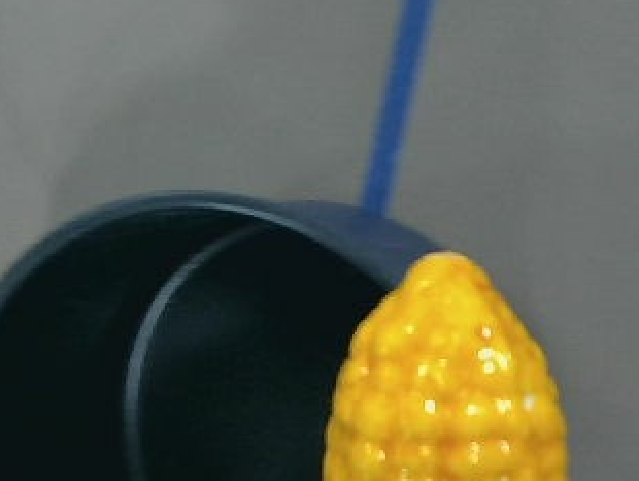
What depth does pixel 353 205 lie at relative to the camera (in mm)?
324

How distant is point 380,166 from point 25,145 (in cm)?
14.5

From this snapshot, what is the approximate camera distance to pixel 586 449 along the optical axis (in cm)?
30.2

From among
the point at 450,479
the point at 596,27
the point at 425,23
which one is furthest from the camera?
the point at 425,23

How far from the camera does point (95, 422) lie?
347mm

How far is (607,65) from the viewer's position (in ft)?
0.947

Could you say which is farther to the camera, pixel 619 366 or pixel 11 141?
pixel 11 141

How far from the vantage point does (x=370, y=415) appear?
0.438 ft

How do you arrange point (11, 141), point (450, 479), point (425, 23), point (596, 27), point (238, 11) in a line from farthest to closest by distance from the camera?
1. point (11, 141)
2. point (238, 11)
3. point (425, 23)
4. point (596, 27)
5. point (450, 479)

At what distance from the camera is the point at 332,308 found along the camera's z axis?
326 millimetres

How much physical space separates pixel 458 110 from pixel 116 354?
0.150 metres

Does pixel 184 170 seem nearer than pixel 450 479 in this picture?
No

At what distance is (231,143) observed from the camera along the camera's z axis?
1.113 feet

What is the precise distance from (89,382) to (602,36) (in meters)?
0.209

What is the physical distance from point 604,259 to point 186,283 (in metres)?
0.146

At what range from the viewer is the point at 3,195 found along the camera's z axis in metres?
0.379

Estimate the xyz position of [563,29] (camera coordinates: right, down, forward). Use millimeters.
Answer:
(76, -66, 293)

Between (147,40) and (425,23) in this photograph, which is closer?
(425,23)

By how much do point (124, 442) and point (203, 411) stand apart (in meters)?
0.034

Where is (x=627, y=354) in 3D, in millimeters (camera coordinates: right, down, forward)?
(96, 35, 294)

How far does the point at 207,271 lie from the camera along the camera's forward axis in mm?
341

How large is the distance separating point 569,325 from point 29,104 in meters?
0.219

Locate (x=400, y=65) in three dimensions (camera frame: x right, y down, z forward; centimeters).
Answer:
(2.7, -5.8, 31.3)
